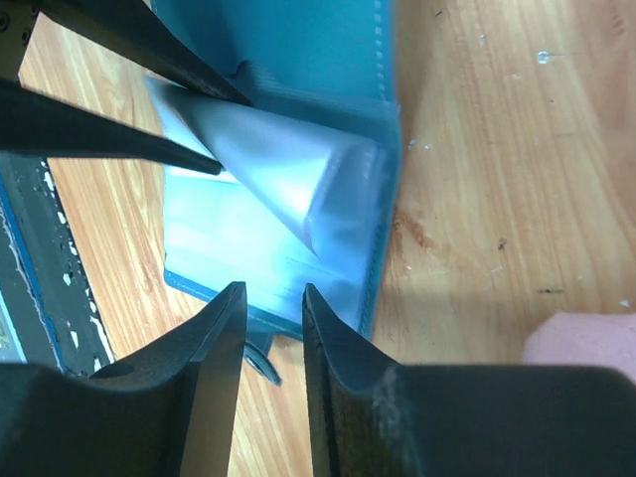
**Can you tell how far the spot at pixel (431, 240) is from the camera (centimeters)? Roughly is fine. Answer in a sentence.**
I'd estimate 14cm.

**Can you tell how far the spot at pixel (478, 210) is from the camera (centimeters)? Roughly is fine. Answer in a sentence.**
I'd estimate 13cm.

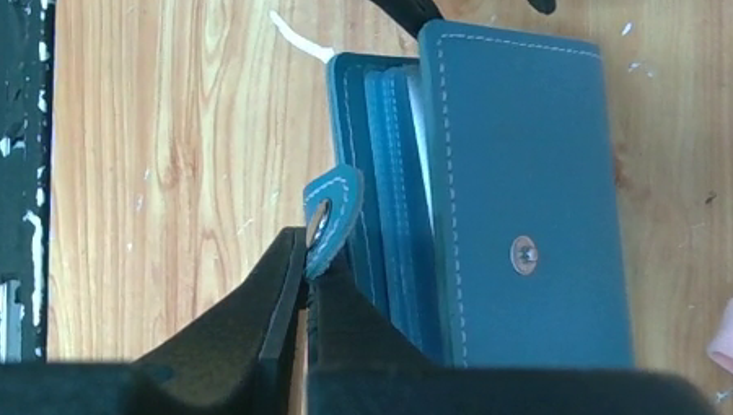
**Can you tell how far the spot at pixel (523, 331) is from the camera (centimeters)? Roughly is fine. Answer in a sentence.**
I'd estimate 16cm.

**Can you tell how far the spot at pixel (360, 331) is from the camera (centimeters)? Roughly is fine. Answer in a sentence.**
I'd estimate 9cm.

